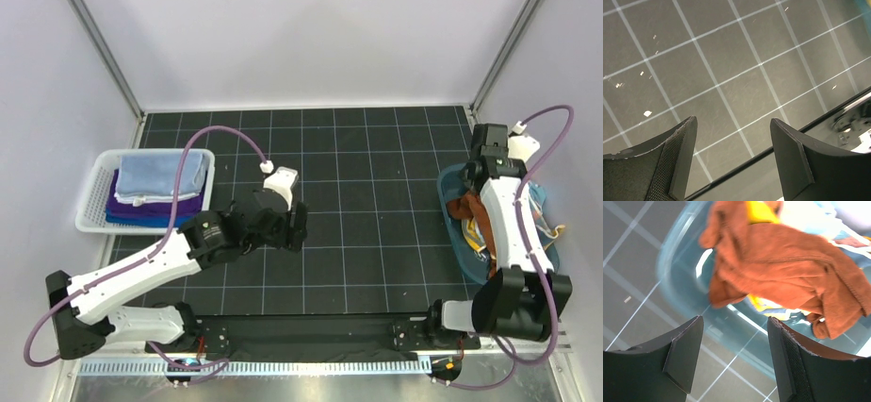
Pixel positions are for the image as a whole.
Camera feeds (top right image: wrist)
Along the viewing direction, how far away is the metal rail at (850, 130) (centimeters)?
The metal rail at (850, 130) sits about 40.7 cm away.
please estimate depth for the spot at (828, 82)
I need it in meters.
It's about 0.406 m away.
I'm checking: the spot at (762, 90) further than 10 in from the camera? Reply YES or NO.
YES
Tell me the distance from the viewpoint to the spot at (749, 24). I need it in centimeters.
36.5 cm, roughly.
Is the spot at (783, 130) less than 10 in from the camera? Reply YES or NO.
YES
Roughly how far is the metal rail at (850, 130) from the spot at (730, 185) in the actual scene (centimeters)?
Roughly 32.2 cm in a straight line.
